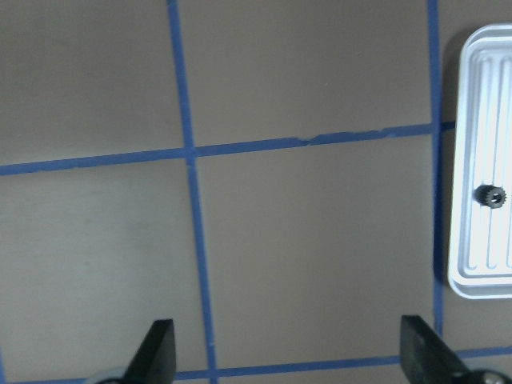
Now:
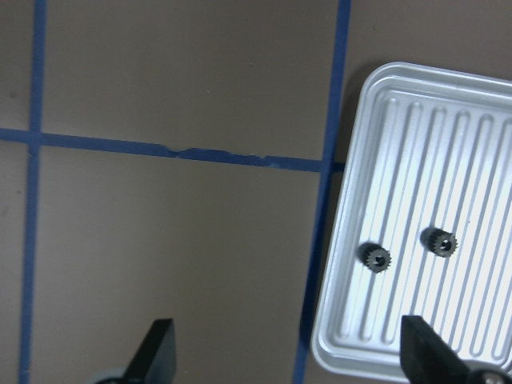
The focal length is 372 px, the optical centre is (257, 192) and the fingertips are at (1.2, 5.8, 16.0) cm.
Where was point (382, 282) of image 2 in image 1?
[501, 215]
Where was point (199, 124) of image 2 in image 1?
[322, 113]
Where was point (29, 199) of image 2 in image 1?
[193, 203]
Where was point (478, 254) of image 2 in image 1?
out of view
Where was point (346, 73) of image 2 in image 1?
[441, 44]
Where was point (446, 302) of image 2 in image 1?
out of view
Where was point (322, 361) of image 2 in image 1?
[459, 292]
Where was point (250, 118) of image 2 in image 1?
[364, 99]
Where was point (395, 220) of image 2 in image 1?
[503, 160]
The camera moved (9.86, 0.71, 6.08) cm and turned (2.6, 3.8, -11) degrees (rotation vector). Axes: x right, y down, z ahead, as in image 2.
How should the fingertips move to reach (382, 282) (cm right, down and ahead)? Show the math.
In image 1: (501, 215)
Lens distortion: small
With the camera's turn undone = (501, 215) rotated by (-2.6, -3.8, 11) degrees = (459, 273)
Disparity in x = 459 - 382 = 77 px
Pixels from centre = 459 - 257 = 202 px
Depth = (focal length * move right - pixels from centre * move ahead) / disparity = (372 * 9.86 - 202 * 6.08) / 77 = (3667.92 - 1228.16) / 77 = 2439.76 / 77 = 31.7 cm
Right of the camera = (x - centre x) * depth / focal length = (382 - 257) * 31.7 / 372 = 10.7 cm
Down from the camera = (y - centre y) * depth / focal length = (282 - 192) * 31.7 / 372 = 7.7 cm
From the fingertips = (right, down, depth) - fingertips = (10.7, 7.7, 31.7) - (1.2, 5.8, 16.0) = (9.5, 1.9, 15.7) cm
If I closed now, would that point be between the fingertips? no
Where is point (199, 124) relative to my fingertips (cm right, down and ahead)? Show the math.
In image 1: (322, 113)
Lens distortion: small
With the camera's turn undone = (322, 113) rotated by (-2.6, -3.8, 11) degrees = (309, 142)
Disparity in x = 309 - 199 = 110 px
Pixels from centre = 309 - 257 = 52 px
Depth = (focal length * move right - pixels from centre * move ahead) / disparity = (372 * 9.86 - 52 * 6.08) / 110 = (3667.92 - 316.16) / 110 = 3351.76 / 110 = 30.5 cm
Right of the camera = (x - centre x) * depth / focal length = (199 - 257) * 30.5 / 372 = -4.8 cm
Down from the camera = (y - centre y) * depth / focal length = (124 - 192) * 30.5 / 372 = -5.6 cm
From the fingertips = (right, down, depth) - fingertips = (-4.8, -5.6, 30.5) - (1.2, 5.8, 16.0) = (-6.0, -11.4, 14.5) cm
If I closed now, would that point be between the fingertips? no
